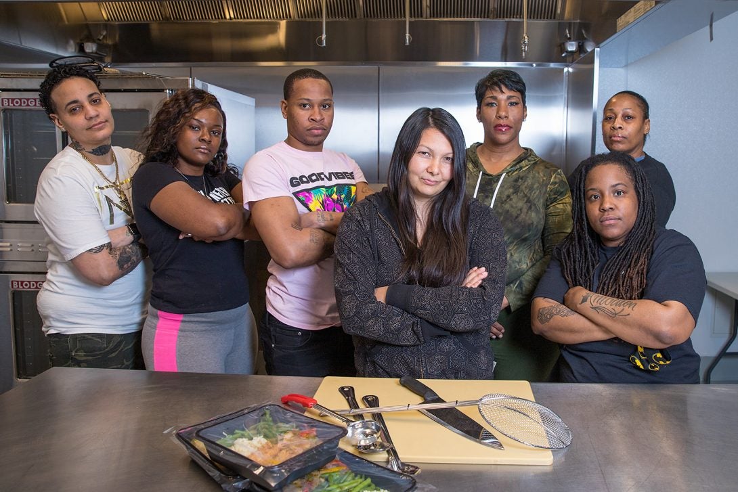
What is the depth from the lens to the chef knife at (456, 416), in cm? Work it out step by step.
Edges: (400, 378), (499, 449)
Actual size parallel to the image plane: about 23.9 cm
Apparent size = sqrt((499 - 400)^2 + (449 - 378)^2) = 122 px
Focal length: about 620 px
Distance from the camera = focal length * actual size / apparent size = 620 * 23.9 / 122 = 121.5 cm
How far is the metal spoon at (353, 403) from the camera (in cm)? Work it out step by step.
Edges: (351, 386), (373, 453)
Actual size parallel to the image plane: about 12.6 cm
Apparent size = sqrt((373 - 351)^2 + (453 - 386)^2) = 71 px
Distance from the camera = focal length * actual size / apparent size = 620 * 12.6 / 71 = 110.0 cm
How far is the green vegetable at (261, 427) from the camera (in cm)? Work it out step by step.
Edges: (217, 441), (294, 426)
Actual size parallel to the image plane: about 13.6 cm
Apparent size = sqrt((294 - 217)^2 + (441 - 426)^2) = 78 px
Distance from the camera = focal length * actual size / apparent size = 620 * 13.6 / 78 = 108.1 cm
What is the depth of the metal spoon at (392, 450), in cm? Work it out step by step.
Edges: (364, 395), (411, 475)
Actual size parallel to the image plane: about 16.1 cm
Apparent size = sqrt((411 - 364)^2 + (475 - 395)^2) = 93 px
Distance from the camera = focal length * actual size / apparent size = 620 * 16.1 / 93 = 107.3 cm
